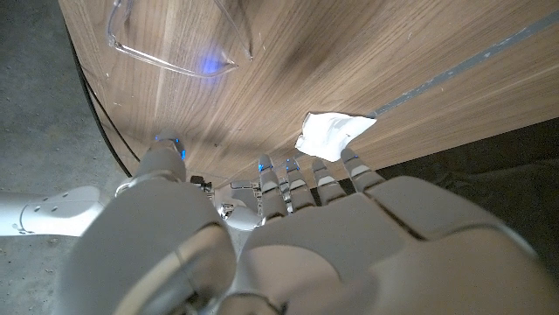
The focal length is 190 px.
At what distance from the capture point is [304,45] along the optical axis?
257 mm

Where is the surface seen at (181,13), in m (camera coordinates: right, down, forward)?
(-0.111, -0.162, 0.229)

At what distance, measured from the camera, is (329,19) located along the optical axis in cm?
22.6

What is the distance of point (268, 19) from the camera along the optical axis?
9.06 inches

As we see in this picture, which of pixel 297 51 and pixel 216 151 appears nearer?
pixel 297 51

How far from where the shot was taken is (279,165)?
0.639m

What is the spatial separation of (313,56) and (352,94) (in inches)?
4.02

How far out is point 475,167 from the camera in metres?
0.426

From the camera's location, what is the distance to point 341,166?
24.24 inches

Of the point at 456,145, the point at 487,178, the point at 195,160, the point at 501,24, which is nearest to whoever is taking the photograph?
the point at 501,24

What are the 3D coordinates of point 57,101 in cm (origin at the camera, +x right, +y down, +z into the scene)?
(-84.2, -21.5, 75.1)

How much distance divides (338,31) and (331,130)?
0.187 m

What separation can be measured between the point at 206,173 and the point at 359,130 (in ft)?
1.870

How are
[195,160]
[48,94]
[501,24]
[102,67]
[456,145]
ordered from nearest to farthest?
[501,24]
[102,67]
[456,145]
[195,160]
[48,94]

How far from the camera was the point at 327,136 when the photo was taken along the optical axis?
0.418 metres

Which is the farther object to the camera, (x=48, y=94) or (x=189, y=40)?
(x=48, y=94)

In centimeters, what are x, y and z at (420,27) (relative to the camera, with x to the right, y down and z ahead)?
(17.1, -14.6, 22.9)

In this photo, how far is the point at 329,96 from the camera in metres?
0.339

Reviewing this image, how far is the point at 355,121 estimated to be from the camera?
1.236ft

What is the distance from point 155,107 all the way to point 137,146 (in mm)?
240

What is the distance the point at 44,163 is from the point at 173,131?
61.9 cm

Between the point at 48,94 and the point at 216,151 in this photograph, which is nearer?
the point at 216,151
